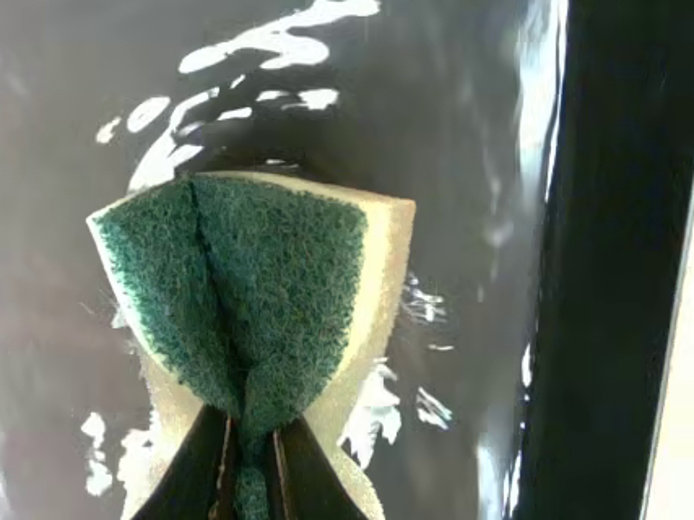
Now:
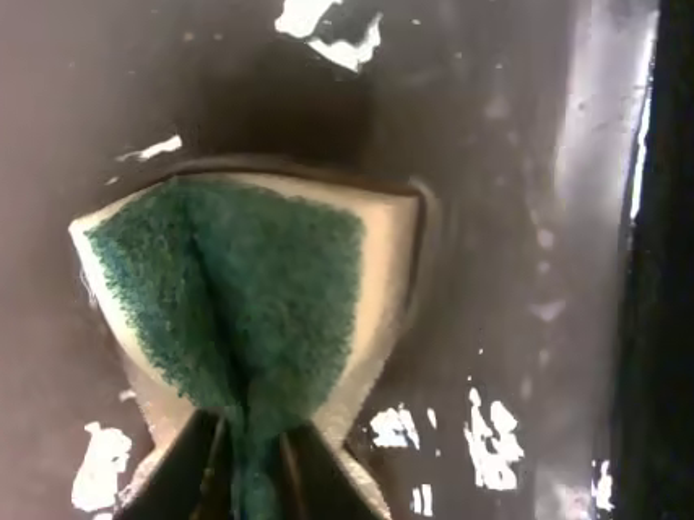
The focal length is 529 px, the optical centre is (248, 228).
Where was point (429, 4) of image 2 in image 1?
[422, 19]
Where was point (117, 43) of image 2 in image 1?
[209, 35]
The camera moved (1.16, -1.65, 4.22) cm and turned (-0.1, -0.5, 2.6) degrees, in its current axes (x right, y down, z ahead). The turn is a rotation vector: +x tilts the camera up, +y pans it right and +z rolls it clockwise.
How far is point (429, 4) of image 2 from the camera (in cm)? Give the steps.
Match in image 1: (422, 19)
Lens distortion: small
Without the rotation = (422, 19) rotated by (0.1, 0.5, -2.6) degrees = (418, 10)
Disparity in x = 418 − 429 = -11 px
Pixels from centre = 418 − 248 = 170 px
Depth = (focal length × move right − pixels from centre × move ahead) ÷ disparity = (529 × 1.16 − 170 × 4.22) ÷ (-11) = (613.64 − 717.4) ÷ (-11) = -103.76 ÷ (-11) = 9.4 cm
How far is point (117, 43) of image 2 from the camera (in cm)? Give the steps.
Match in image 1: (209, 35)
Lens distortion: small
Without the rotation = (209, 35) rotated by (0.1, 0.5, -2.6) degrees = (205, 36)
Disparity in x = 205 − 117 = 88 px
Pixels from centre = 205 − 248 = -43 px
Depth = (focal length × move right − pixels from centre × move ahead) ÷ disparity = (529 × 1.16 − (-43) × 4.22) ÷ 88 = (613.64 − (-181.46)) ÷ 88 = 795.1 ÷ 88 = 9.0 cm
